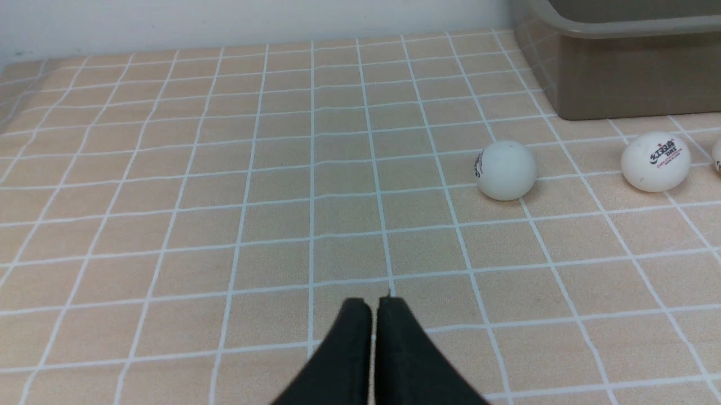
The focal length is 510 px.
Is distance camera to point (385, 331) smaller than 6 inches? True or false?
True

When you look at this picture and think about how far things are from the camera, which would you say is nearer, point (617, 369) or point (228, 43)?
point (617, 369)

Is point (141, 291) or is point (348, 179) the farther one from the camera?
point (348, 179)

What distance is point (141, 239) from the camera at? Use inches.
13.5

distance from camera to point (261, 322)? Use inches.
11.3

